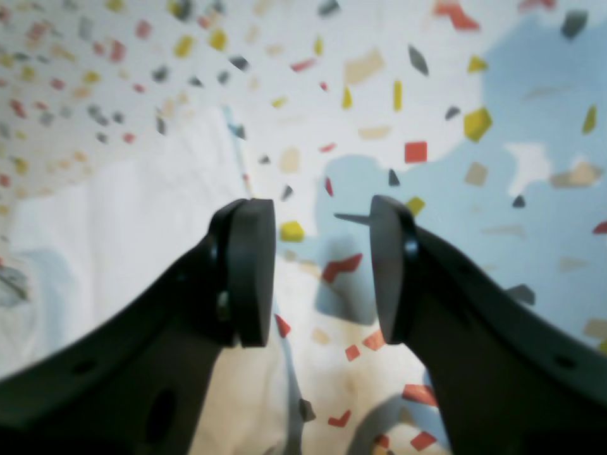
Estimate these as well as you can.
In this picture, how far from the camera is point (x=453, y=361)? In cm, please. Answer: 7.2 centimetres
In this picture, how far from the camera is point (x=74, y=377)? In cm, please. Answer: 5.4 centimetres
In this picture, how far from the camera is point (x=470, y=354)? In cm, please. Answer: 6.5 centimetres
